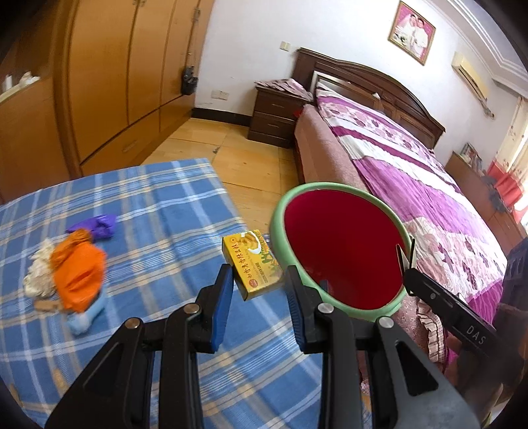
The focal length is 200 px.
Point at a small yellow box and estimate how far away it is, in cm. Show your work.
Position in the image: (252, 264)
Edges: (239, 233), (265, 292)
Span in pixels = √((265 - 239)² + (292 - 233)²) = 64 px
Actual span ≈ 4.1 cm
Distance = focal length · actual span / span in pixels = 200 · 4.1 / 64 = 12.8 cm
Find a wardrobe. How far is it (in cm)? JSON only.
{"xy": [125, 76], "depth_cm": 63.3}
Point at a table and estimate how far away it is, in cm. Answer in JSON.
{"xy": [165, 211], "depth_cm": 26.2}
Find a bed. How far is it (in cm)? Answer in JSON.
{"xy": [412, 165], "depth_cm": 106.4}
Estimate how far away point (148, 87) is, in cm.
88.0
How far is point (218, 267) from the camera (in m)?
0.224
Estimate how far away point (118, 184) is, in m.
0.274
